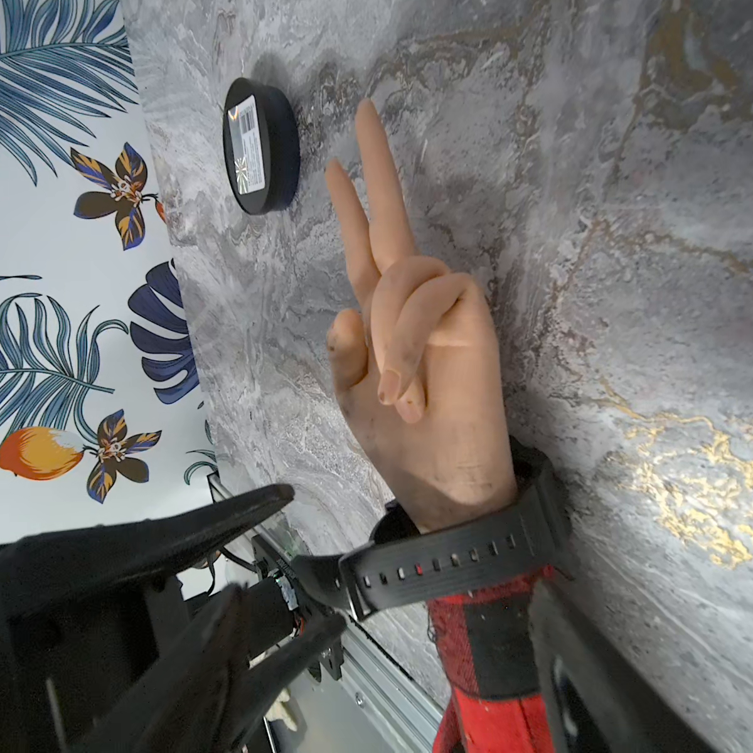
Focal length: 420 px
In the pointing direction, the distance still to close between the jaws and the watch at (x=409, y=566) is 49 millimeters.
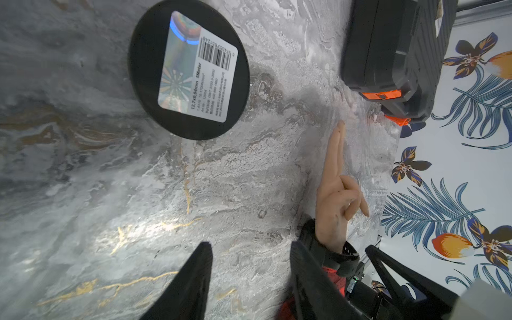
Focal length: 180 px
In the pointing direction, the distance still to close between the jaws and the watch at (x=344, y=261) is 95 millimeters.
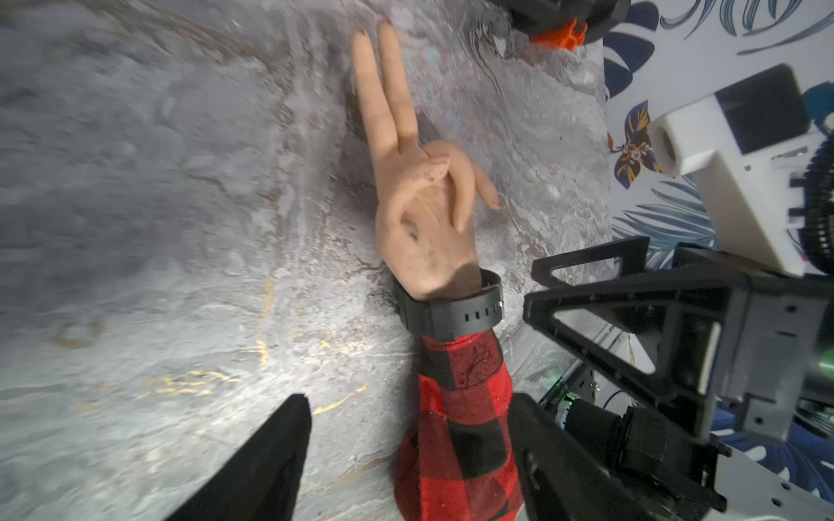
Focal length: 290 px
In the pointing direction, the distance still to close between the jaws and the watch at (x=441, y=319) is 84 millimeters.
